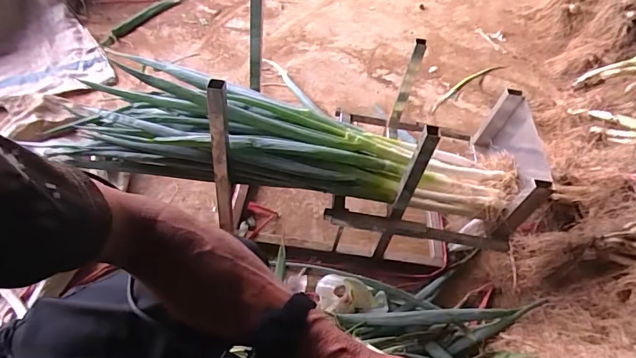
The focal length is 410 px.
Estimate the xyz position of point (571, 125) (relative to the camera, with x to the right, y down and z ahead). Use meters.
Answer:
(0.828, -0.174, 1.332)

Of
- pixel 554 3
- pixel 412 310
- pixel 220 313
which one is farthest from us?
pixel 554 3

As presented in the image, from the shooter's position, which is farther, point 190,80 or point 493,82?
point 493,82

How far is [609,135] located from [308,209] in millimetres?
953

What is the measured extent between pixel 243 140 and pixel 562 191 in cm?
86.2

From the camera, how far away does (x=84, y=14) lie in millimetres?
1486

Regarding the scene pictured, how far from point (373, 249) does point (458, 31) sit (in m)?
1.261

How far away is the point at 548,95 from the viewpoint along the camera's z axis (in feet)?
5.031

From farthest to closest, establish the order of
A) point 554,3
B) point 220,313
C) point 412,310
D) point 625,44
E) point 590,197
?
point 554,3 > point 625,44 > point 590,197 > point 412,310 > point 220,313

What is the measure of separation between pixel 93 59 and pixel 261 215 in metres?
0.815

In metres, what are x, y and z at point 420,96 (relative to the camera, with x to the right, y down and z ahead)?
(0.366, -0.297, 1.467)

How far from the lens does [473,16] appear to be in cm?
196.5

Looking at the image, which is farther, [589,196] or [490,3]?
[490,3]

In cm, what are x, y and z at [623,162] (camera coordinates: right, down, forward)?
(80.1, -4.2, 107.1)

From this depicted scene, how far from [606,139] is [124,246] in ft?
4.558

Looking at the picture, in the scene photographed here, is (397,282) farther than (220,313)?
Yes

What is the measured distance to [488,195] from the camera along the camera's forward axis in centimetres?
85.1

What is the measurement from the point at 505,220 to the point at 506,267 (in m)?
0.258

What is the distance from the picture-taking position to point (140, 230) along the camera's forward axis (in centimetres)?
36.1

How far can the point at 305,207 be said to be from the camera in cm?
108.2

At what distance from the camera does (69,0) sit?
147.9 centimetres

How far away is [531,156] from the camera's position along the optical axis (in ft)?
3.470

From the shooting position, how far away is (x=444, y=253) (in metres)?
1.000
